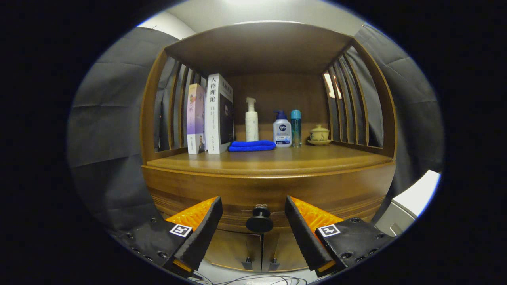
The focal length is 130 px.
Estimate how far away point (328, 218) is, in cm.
8.5
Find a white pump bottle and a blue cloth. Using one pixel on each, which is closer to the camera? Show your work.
White pump bottle: pixel (250, 115), depth ≈ 41.7 cm
Blue cloth: pixel (258, 145), depth ≈ 36.8 cm
Comparison: 36.8 < 41.7
Closer to the camera: blue cloth
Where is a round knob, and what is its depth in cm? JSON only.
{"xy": [259, 223], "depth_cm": 13.3}
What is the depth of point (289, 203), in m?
0.13
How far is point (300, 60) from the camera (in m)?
0.36
